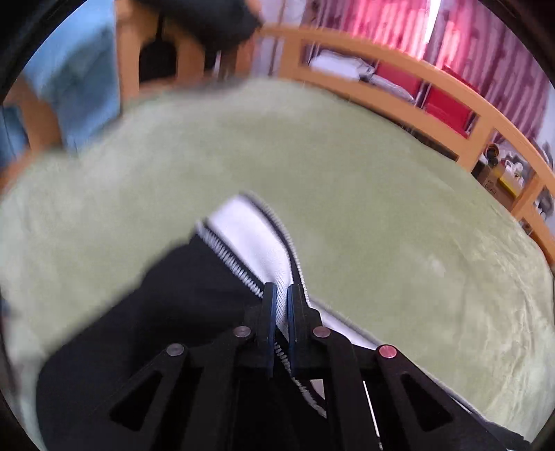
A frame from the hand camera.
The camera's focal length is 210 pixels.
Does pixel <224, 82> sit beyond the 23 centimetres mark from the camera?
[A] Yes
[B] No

A

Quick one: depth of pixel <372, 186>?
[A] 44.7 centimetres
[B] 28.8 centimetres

B

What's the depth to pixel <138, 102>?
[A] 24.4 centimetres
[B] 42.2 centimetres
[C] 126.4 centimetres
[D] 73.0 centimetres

B

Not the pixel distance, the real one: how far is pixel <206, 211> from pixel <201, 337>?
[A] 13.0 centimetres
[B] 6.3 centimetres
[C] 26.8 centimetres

A

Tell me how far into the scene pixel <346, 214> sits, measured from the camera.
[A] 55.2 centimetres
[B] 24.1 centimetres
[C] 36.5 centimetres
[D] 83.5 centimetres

B

